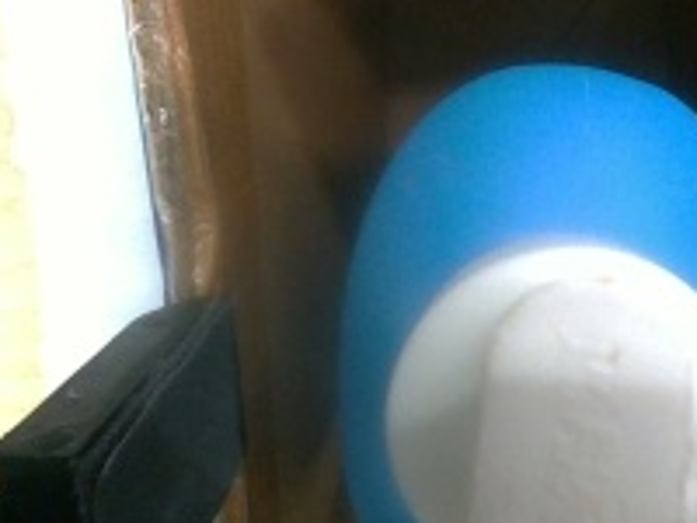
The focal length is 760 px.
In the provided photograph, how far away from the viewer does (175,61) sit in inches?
3.82

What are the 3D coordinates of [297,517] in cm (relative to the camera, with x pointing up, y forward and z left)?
(-4.7, 13.9, 0.9)

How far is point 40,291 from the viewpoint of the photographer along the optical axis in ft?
1.01

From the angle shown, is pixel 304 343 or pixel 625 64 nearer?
pixel 304 343

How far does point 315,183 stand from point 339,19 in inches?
1.92

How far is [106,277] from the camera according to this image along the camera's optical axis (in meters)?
0.30

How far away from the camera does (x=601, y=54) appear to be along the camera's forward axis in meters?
0.23

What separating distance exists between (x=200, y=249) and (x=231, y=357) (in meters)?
0.01

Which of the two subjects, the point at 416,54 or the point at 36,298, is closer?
the point at 416,54

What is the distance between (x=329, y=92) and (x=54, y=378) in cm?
19.7

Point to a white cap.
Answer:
[573, 423]

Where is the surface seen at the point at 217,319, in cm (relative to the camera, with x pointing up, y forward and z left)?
(-0.7, 8.8, 1.4)

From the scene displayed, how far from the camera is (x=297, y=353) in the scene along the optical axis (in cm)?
14.1

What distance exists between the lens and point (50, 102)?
29.0cm

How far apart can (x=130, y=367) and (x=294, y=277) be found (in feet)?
0.21

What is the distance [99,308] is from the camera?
300 millimetres

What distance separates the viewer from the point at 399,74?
24.7 centimetres

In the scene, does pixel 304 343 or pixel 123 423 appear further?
pixel 304 343
